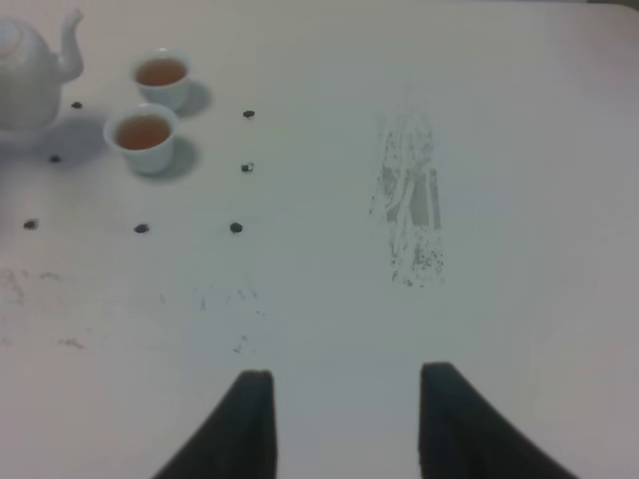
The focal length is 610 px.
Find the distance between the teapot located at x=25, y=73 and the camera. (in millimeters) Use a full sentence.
The teapot located at x=25, y=73 lies at roughly 450 mm from the camera.
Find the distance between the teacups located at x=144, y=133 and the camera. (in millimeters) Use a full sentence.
The teacups located at x=144, y=133 lies at roughly 508 mm from the camera.
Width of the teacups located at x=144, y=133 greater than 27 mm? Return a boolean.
true
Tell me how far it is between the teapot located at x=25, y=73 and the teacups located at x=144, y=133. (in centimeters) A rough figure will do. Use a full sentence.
The actual distance between the teapot located at x=25, y=73 and the teacups located at x=144, y=133 is close to 10 cm.
